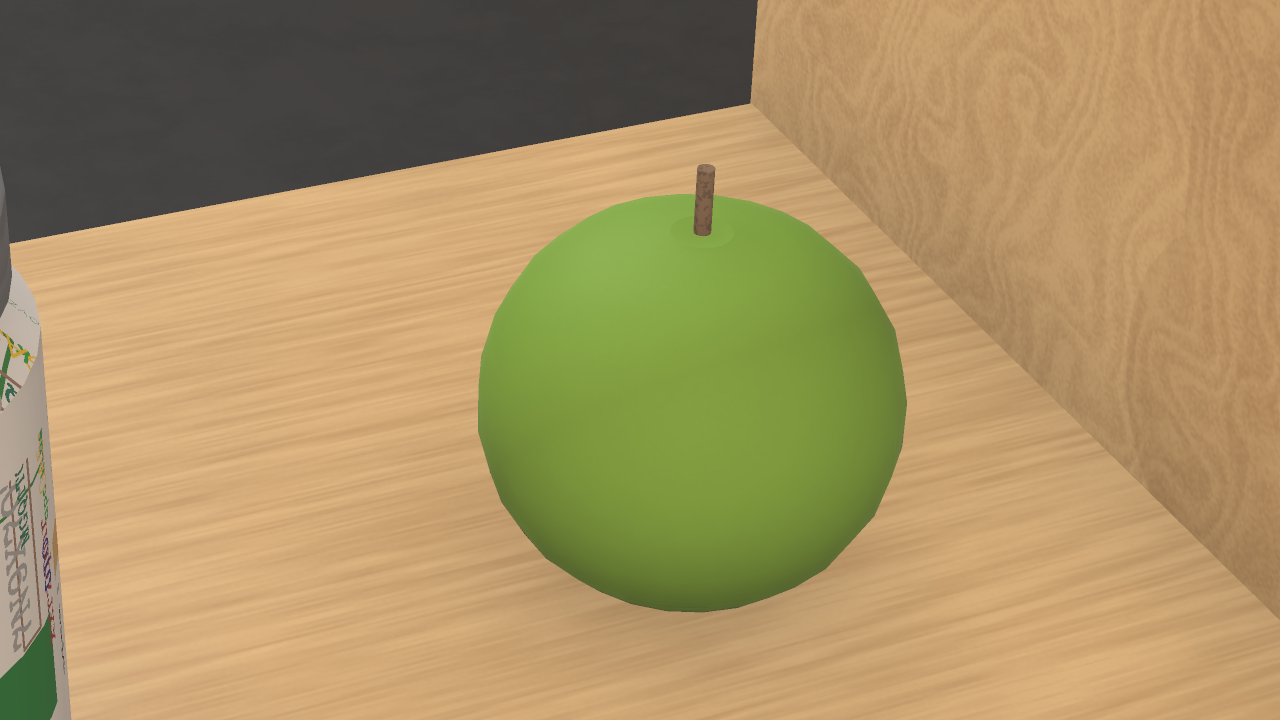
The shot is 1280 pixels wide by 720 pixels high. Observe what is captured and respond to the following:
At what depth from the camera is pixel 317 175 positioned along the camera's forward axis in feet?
3.653

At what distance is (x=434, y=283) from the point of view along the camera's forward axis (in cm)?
51.3

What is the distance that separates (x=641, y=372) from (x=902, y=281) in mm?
124

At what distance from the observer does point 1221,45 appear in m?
0.428

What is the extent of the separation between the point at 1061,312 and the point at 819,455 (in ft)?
0.288

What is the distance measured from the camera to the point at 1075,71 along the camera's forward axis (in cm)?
46.5

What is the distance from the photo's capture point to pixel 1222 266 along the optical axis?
17.28 inches

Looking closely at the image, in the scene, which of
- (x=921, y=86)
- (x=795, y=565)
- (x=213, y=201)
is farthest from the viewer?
(x=213, y=201)

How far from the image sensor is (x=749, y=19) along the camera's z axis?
1237 millimetres

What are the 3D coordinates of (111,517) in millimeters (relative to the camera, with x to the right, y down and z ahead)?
(-80, 24, 453)

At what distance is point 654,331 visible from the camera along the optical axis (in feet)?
1.333

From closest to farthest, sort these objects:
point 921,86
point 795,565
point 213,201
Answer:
point 795,565
point 921,86
point 213,201

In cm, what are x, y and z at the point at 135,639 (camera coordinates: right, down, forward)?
(-7.2, 4.0, 42.9)

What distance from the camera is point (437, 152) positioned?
1.132 m

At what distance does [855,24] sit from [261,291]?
0.374 feet

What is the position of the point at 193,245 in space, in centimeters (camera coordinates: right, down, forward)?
(-7.7, -2.0, 52.0)

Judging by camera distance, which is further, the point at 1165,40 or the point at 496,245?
the point at 496,245

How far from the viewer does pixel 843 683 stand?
1.401 feet

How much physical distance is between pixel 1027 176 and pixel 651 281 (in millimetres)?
97

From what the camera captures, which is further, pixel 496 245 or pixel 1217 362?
pixel 496 245

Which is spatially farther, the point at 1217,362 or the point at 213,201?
the point at 213,201

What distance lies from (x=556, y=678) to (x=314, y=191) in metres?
0.143

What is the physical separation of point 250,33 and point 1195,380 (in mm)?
804
